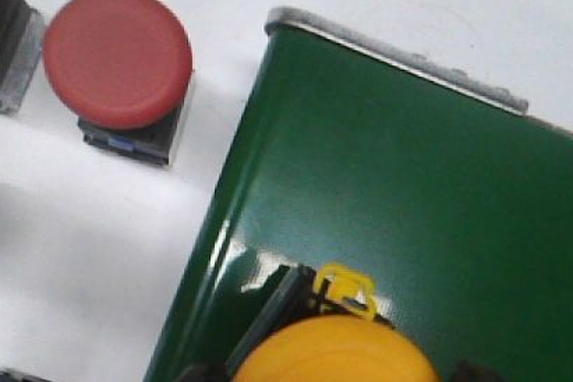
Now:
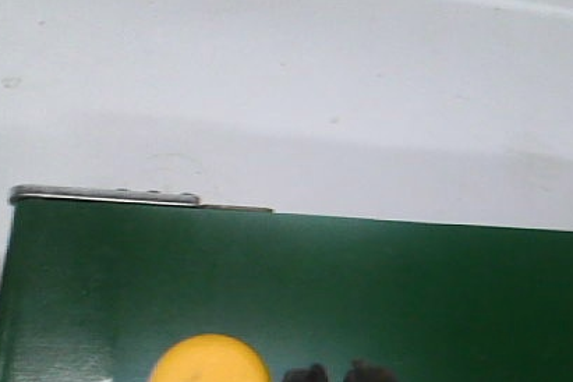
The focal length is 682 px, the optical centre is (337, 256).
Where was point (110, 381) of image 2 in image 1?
hidden
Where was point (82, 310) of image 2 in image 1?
[333, 217]
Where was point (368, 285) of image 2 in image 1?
out of view
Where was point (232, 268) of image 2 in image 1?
[538, 219]
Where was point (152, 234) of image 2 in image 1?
[449, 138]
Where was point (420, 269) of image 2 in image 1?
out of view
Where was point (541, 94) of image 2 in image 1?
out of view
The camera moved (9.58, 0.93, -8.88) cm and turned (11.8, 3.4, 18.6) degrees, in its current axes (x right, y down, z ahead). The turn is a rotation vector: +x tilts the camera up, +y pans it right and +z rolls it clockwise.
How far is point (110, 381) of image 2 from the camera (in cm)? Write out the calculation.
Match in image 1: hidden, so can't triangulate
Depth by eye ≈ 27.8 cm
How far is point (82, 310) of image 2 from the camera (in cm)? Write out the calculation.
Match in image 1: (333, 217)
Lens distortion: small
Corrected for the turn = (333, 217) rotated by (-11.8, -3.4, -18.6) degrees = (303, 366)
Shift in x = 303 - 82 = 221 px
Pixels from centre = 303 - 337 = -34 px
Depth = (focal length · move right - pixels from centre · move ahead) / shift = (682 · 9.58 - (-34) · (-8.88)) / 221 = (6533.56 - 301.92) / 221 = 6231.64 / 221 = 28.2 cm
